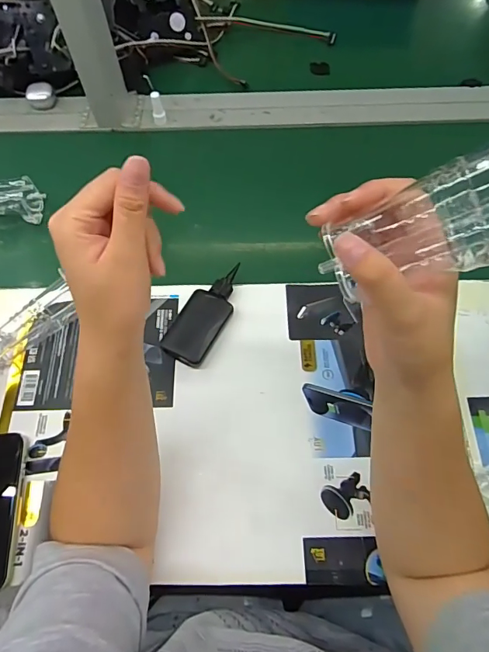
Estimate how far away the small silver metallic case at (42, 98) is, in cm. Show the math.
Edge pixels: (25, 96), (56, 96)
Real size ≈ 5.2 cm
Size in pixels = 56 − 25 = 31 px
Focal length ≈ 430 px
Distance = focal length × real size ÷ size in pixels = 430 × 5.2 ÷ 31 = 72.1 cm
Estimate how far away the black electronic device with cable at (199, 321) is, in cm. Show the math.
Edge pixels: (238, 263), (178, 360)
Real size ≈ 14.2 cm
Size in pixels = √((238 − 178)² + (360 − 263)²) = 114 px
Distance = focal length × real size ÷ size in pixels = 430 × 14.2 ÷ 114 = 53.6 cm
